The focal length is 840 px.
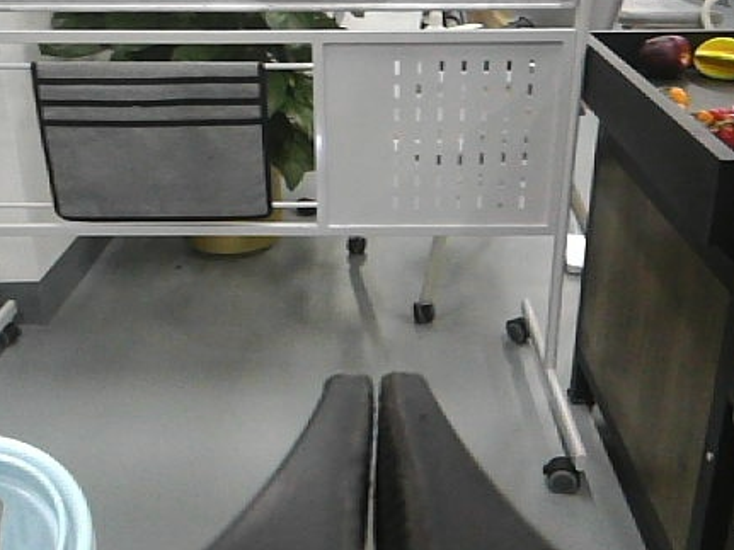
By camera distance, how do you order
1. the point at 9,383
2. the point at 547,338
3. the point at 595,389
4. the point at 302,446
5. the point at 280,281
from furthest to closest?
the point at 280,281, the point at 9,383, the point at 547,338, the point at 595,389, the point at 302,446

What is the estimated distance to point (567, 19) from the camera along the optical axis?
147.8cm

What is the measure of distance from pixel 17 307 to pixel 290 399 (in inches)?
30.34

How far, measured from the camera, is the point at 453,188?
1.566 m

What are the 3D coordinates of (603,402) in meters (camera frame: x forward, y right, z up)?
(1.529, 0.424, -0.229)

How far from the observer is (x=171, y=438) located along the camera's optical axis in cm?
169.5

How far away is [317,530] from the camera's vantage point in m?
0.079

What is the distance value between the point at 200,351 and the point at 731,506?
4.115 feet

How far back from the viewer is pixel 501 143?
1527 millimetres

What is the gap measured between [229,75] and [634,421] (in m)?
0.894

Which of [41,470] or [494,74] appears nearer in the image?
[41,470]

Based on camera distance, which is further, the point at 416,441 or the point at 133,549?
the point at 133,549

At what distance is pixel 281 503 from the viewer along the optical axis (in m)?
0.084

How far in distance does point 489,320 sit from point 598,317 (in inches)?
21.91

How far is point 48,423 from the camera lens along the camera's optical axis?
68.57 inches

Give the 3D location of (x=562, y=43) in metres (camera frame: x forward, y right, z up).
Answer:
(1.441, 0.339, 0.402)

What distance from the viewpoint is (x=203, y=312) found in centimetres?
215.6

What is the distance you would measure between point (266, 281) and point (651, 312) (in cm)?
124.4

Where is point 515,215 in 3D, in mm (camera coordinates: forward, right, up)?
(1587, 279, 113)

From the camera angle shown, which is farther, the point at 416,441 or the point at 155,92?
the point at 155,92

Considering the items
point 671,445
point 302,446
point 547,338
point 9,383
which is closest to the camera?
point 302,446

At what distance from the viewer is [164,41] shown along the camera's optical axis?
1.445 metres

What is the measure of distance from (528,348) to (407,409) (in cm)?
191.7
